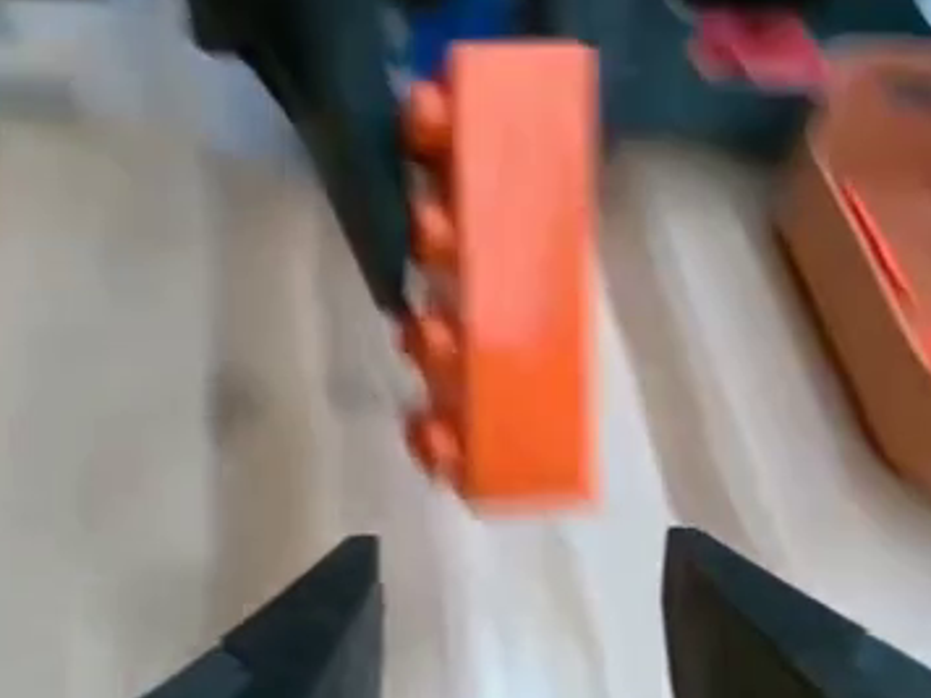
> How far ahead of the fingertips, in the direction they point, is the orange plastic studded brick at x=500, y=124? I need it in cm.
The approach depth from the fingertips to the orange plastic studded brick is about 3.3 cm.
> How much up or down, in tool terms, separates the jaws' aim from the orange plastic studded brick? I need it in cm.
In the wrist camera image, the vertical offset of the orange plastic studded brick from the gripper's pointing line is 5.4 cm up.
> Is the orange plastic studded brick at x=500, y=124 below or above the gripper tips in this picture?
The orange plastic studded brick at x=500, y=124 appears above the gripper tips in the picture.
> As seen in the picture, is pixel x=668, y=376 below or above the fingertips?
Pixel x=668, y=376 appears above the fingertips in the picture.
